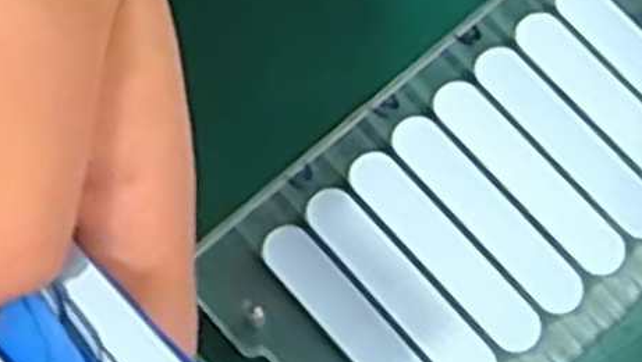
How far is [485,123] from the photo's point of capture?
22.9 centimetres

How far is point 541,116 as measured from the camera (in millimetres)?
230

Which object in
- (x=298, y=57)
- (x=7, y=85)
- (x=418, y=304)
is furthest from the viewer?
(x=298, y=57)

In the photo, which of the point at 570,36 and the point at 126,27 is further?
the point at 570,36

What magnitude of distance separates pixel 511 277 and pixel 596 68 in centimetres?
4.9

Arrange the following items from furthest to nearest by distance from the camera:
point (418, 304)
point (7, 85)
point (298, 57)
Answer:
point (298, 57)
point (418, 304)
point (7, 85)

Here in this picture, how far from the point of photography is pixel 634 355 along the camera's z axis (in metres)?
0.23

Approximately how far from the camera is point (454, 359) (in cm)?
21.4

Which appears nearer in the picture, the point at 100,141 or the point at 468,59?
the point at 100,141

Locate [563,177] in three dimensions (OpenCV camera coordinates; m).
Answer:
(0.050, -0.001, 0.226)

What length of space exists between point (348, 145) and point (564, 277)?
0.169 feet

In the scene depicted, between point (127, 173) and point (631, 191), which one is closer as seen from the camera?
point (127, 173)

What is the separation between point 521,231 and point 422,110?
0.107 ft

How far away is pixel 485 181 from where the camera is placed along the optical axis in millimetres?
225

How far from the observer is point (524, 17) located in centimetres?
23.5

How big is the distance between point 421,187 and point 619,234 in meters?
0.04

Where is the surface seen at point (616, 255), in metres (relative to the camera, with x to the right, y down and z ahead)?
(0.060, 0.015, 0.221)

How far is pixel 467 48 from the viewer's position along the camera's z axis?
0.763ft

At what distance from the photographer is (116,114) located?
0.15 metres

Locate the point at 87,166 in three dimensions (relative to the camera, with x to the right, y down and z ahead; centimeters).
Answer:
(-3.3, -0.2, 15.3)

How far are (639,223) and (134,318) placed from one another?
0.12m

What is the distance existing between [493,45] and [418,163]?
0.03 metres

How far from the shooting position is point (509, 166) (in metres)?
0.23
